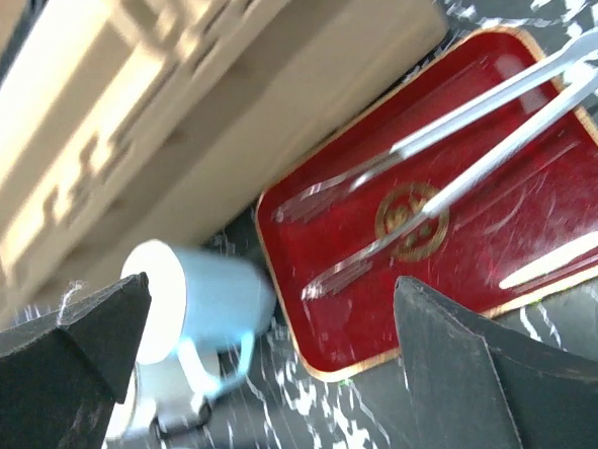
If I'm looking through this camera, how far away is the light-blue mug at pixel (206,302)? Answer in cm.
30.2
Quick one: depth of the spot at (303,298)? Answer in cm.
35.9
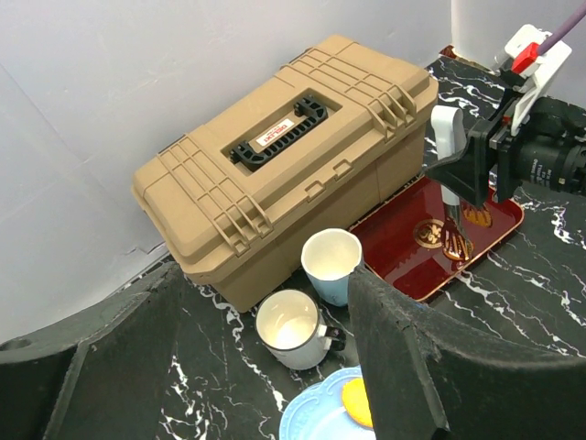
If I'm looking through this camera, how far away is the white mug at pixel (291,325)? Answer in cm.
52.1
Quick one: depth of the spot at (426,59)? Answer in cm.
91.5
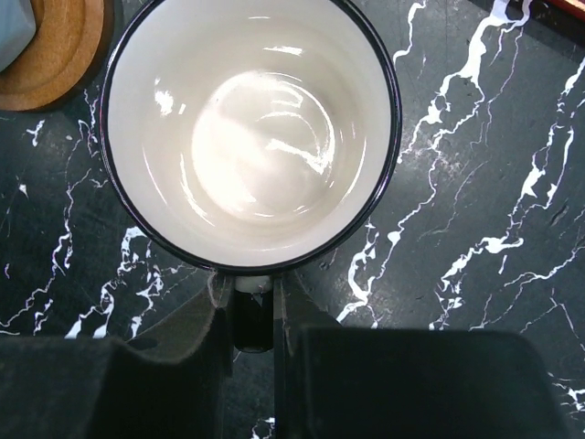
If I'm looking through this camera, how far away is the mug at pixel (250,127)? Answer in cm.
13.1
Quick one: depth of the spot at (260,92)? Answer in cm.
13.1
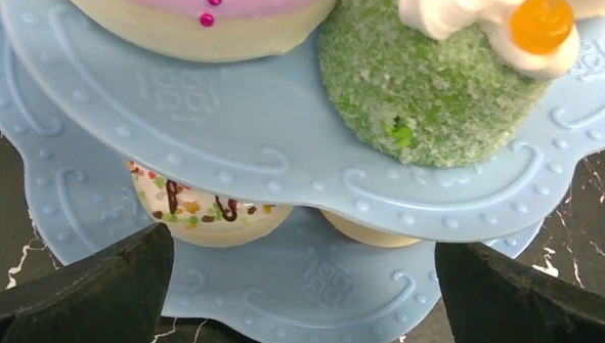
If I'm looking through this camera, how far away is the spot at (118,29)? Answer in cm.
8.3
Quick one: depth of the spot at (264,15)? Answer in cm.
8.2
